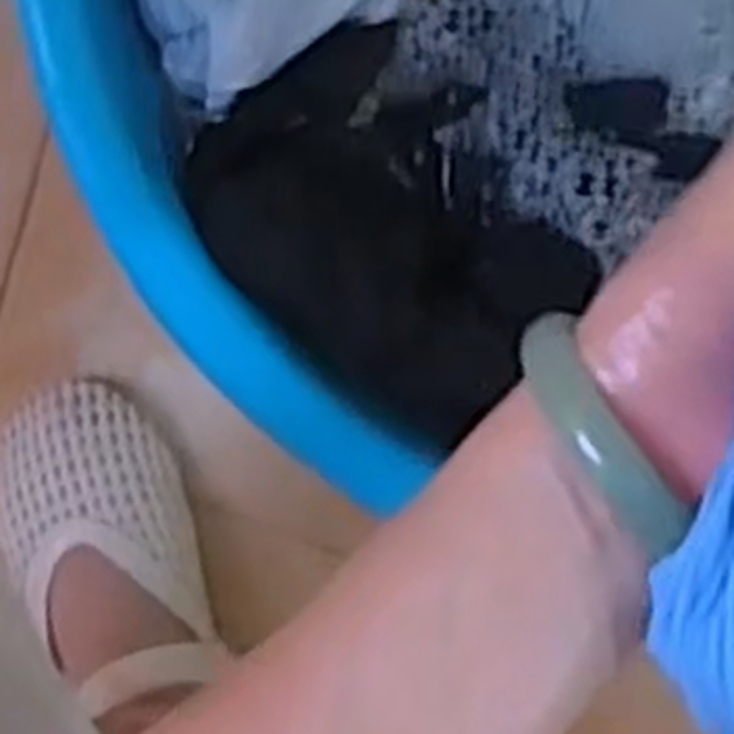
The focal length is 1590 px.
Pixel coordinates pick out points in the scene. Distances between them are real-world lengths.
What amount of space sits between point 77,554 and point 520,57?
0.300m

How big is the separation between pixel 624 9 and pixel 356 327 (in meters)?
0.147

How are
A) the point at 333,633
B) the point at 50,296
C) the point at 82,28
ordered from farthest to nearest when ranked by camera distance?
the point at 50,296
the point at 82,28
the point at 333,633

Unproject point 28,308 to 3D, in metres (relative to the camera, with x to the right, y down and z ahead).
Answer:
(-0.160, -0.027, 0.739)

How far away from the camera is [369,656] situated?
13.36 inches

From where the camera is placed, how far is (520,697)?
1.116 feet

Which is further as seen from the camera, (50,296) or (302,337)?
(50,296)

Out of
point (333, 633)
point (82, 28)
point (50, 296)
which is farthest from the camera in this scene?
point (50, 296)

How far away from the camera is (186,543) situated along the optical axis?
721mm

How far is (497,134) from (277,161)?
0.080m

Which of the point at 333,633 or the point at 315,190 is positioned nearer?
the point at 333,633

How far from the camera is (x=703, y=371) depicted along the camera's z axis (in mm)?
337

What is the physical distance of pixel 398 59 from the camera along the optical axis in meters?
0.570

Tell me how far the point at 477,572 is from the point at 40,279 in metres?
0.442

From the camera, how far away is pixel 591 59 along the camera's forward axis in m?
0.570

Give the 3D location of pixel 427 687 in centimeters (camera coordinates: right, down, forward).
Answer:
(1.2, 6.6, 33.6)

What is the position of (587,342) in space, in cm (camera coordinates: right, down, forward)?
(4.7, -0.6, 34.6)

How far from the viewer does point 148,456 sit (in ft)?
2.345

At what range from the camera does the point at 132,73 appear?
0.561m

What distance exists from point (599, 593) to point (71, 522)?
41.0 centimetres

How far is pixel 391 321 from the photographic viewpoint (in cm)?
57.8

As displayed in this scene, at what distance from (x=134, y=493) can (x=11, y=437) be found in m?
0.064
